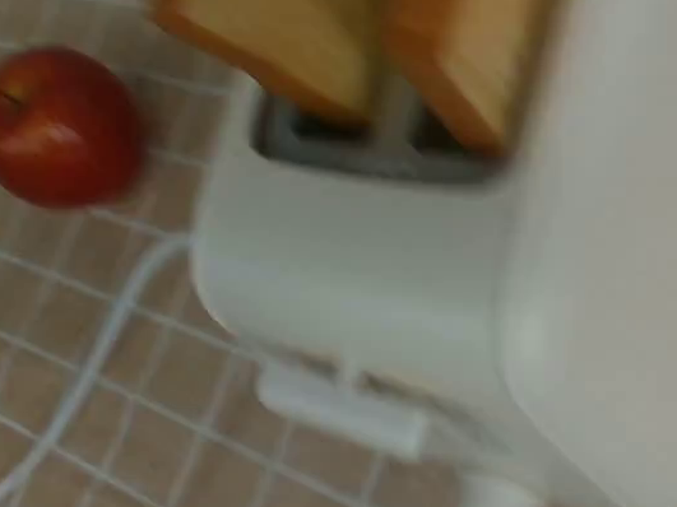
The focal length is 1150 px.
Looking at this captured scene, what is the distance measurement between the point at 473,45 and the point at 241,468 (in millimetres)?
302

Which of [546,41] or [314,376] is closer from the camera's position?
[546,41]

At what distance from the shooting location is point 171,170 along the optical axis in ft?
2.02

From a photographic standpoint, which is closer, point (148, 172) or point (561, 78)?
point (561, 78)

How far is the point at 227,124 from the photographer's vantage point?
34.6 centimetres

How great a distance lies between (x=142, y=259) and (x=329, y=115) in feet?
0.98

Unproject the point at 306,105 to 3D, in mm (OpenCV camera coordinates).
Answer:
(-9, -42, 330)

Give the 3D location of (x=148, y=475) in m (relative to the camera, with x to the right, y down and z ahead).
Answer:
(-0.090, 0.105, 0.546)

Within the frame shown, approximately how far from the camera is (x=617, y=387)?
311 millimetres

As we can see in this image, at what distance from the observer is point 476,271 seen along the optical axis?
0.921 feet

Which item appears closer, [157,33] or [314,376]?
[314,376]

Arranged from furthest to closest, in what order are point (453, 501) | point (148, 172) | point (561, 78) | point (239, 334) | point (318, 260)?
point (148, 172), point (453, 501), point (239, 334), point (318, 260), point (561, 78)

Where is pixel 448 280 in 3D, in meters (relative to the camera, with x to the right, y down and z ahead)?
(0.027, 0.007, 0.284)

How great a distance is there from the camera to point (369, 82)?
330 millimetres

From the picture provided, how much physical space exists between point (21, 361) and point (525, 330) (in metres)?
0.41

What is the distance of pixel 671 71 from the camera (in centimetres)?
31.7

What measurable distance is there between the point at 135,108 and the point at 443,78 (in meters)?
0.37

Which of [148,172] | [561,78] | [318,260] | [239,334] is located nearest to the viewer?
[561,78]

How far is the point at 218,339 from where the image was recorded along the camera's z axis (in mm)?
554

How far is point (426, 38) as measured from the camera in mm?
253

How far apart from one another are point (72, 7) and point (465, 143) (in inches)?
19.17

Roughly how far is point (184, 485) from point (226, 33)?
285 millimetres

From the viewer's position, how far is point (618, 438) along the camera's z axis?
0.32m
